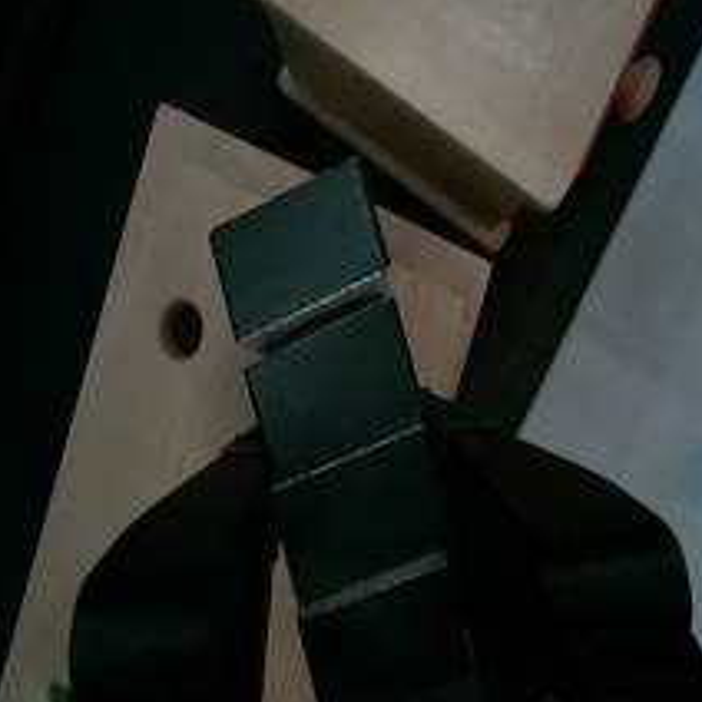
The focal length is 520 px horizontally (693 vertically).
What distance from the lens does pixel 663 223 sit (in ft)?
0.900

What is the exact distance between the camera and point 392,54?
17.6 centimetres

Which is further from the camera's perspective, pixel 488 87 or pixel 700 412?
pixel 700 412

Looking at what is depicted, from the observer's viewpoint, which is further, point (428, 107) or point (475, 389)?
point (475, 389)

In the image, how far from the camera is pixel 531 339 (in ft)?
0.926

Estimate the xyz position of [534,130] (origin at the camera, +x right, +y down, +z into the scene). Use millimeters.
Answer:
(62, -55, 174)

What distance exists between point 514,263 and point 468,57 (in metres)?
0.126

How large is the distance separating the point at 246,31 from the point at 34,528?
0.253 m

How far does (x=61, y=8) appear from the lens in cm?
29.8

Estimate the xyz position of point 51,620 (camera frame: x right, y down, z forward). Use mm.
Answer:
(-103, 70, 176)

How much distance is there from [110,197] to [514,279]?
233 millimetres

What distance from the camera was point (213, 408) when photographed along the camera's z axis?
0.545 ft

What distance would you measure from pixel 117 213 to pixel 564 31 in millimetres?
244

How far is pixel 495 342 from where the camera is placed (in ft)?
0.933

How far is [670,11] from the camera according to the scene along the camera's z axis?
0.898ft

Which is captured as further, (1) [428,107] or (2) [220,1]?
(2) [220,1]

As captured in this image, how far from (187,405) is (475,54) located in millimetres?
130

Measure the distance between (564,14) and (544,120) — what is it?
27 mm

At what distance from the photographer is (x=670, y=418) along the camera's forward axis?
0.276 meters

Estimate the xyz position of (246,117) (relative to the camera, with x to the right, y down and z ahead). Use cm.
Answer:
(-5.9, -9.9, 29.1)

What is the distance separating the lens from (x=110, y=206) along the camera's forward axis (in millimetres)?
299
